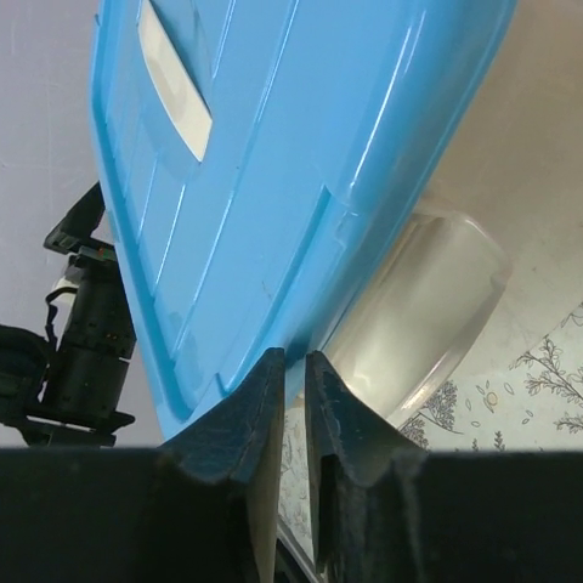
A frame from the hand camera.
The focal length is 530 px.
### In the left-right direction, how far is the lid from the fingers?
Left by 0.5 cm

### What's the approach-axis offset to the lid from the fingertips?
6.6 cm

